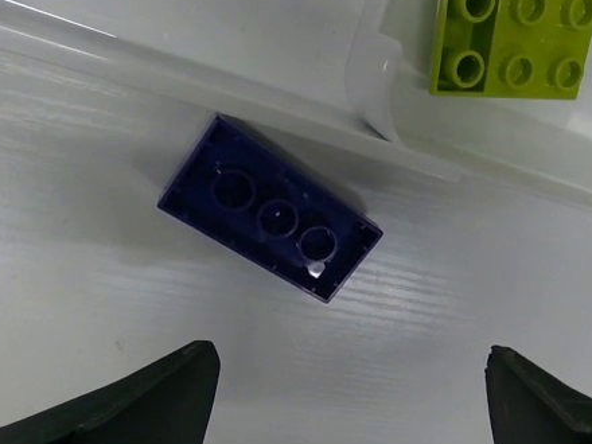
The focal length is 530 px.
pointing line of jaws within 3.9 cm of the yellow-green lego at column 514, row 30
Nope.
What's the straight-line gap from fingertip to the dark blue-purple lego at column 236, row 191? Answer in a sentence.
The Euclidean distance from the gripper fingertips to the dark blue-purple lego at column 236, row 191 is 5.8 cm.
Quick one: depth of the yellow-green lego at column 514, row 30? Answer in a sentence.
Measured from the camera, the yellow-green lego at column 514, row 30 is 14.2 cm away.
